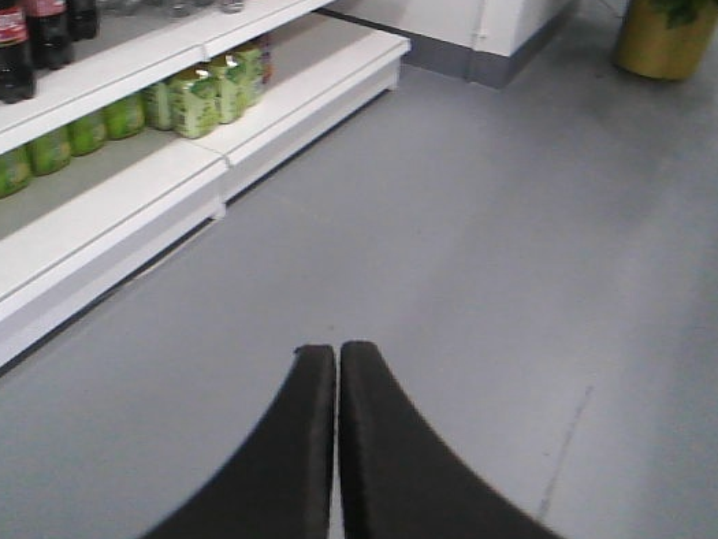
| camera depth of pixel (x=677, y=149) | 2.03m. |
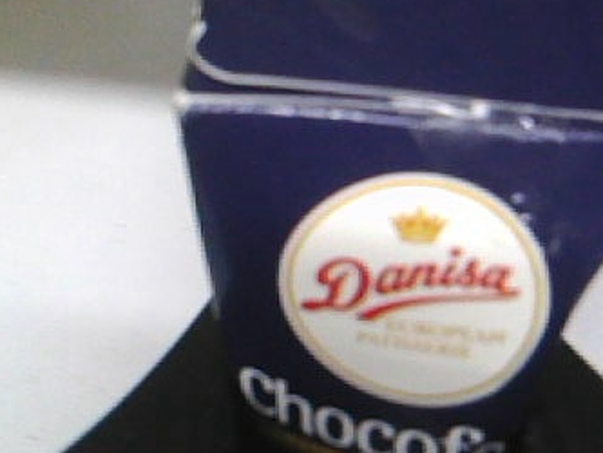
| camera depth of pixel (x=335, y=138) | 0.07m. |
